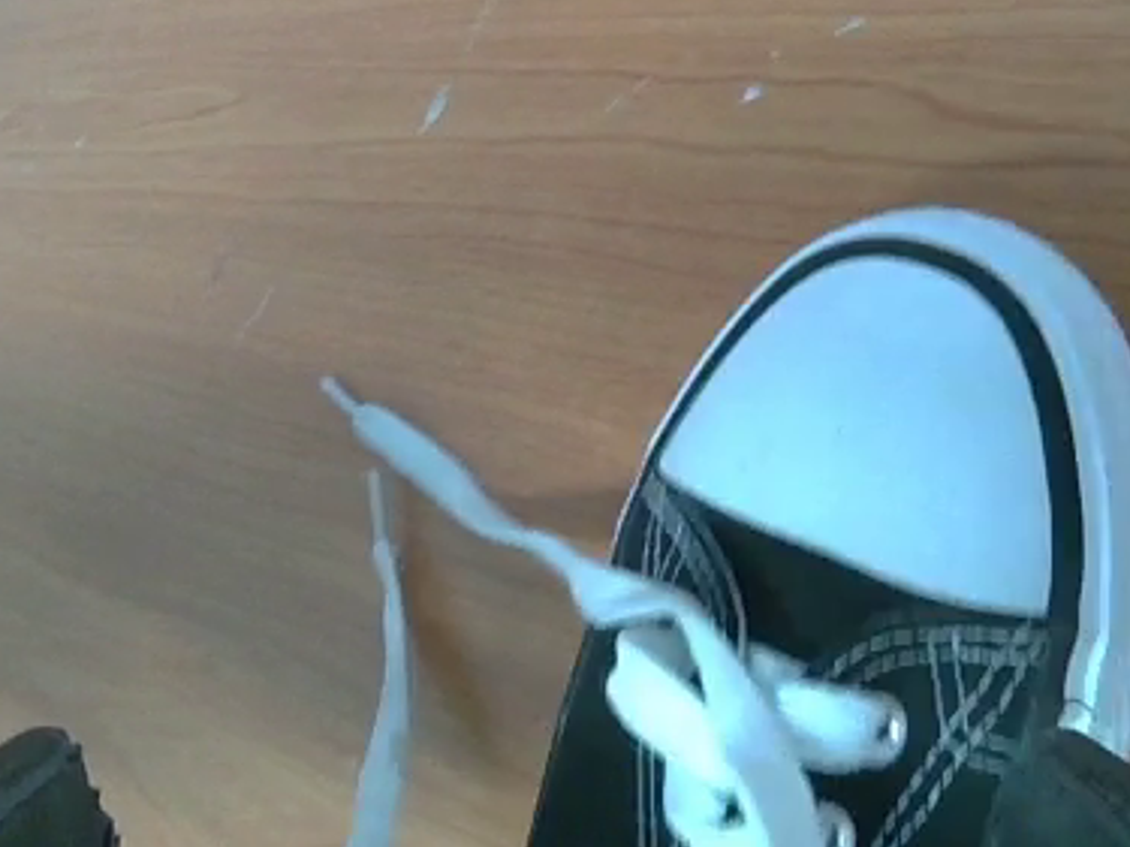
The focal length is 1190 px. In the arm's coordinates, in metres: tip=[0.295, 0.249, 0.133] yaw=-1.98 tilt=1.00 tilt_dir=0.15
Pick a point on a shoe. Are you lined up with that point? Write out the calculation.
Shoe: at (884, 571)
Going straight down, the gripper lands at: (950, 798)
Offset right in the picture ≈ -0.006 m
Offset up in the picture ≈ 0.030 m
Picture right, in the arm's axes = (cos(yaw), sin(yaw)) = (cos(-1.98), sin(-1.98)) = (-0.398, -0.917)
Picture up, in the arm's axes = (-sin(yaw), cos(yaw)) = (0.917, -0.398)
Move = offset right × picture right + offset up × picture up = -0.006 × (-0.398, -0.917) + 0.030 × (0.917, -0.398) = (0.030, -0.006) m
New position = tip + move = (0.295, 0.249) + (0.030, -0.006) = (0.325, 0.243) m
Length of the move = √(0.030² + (-0.006)²) = 0.031 m
Lined up (within 0.02 m)? 0.031 ≥ 0.02, so no
